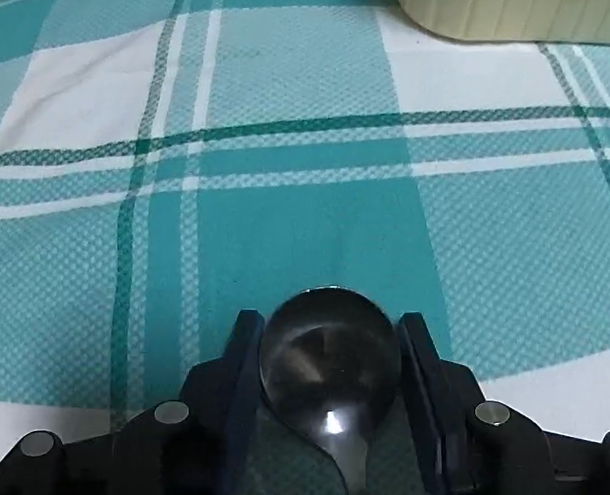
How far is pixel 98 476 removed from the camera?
7.0 centimetres

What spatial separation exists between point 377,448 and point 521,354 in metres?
0.049

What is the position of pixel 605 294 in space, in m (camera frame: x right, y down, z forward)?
(0.098, 0.017, 0.127)

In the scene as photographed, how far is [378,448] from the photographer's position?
11.3cm

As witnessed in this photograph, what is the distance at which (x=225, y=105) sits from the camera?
16.8 cm

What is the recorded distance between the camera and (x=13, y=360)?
0.124 meters

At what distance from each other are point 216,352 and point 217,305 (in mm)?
14

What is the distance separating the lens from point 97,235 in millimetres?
143

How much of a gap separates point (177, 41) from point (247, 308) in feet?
0.423

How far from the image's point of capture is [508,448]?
69mm

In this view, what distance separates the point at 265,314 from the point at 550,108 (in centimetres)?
13.8

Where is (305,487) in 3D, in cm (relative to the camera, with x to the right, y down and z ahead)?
(-0.1, 6.3, 10.9)

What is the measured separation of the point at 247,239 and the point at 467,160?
81 mm

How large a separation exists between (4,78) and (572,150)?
264 mm

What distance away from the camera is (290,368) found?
10.5 centimetres

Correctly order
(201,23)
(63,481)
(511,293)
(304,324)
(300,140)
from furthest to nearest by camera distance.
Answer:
1. (201,23)
2. (300,140)
3. (511,293)
4. (304,324)
5. (63,481)

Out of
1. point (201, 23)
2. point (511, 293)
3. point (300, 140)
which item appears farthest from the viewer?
point (201, 23)

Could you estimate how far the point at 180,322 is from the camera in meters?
0.130

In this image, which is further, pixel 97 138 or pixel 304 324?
pixel 97 138

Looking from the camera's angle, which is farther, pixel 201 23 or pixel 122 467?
pixel 201 23

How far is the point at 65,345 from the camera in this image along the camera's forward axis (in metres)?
0.127

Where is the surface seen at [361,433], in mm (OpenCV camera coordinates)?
(13, 46, 107)

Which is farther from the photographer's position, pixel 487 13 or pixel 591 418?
pixel 487 13
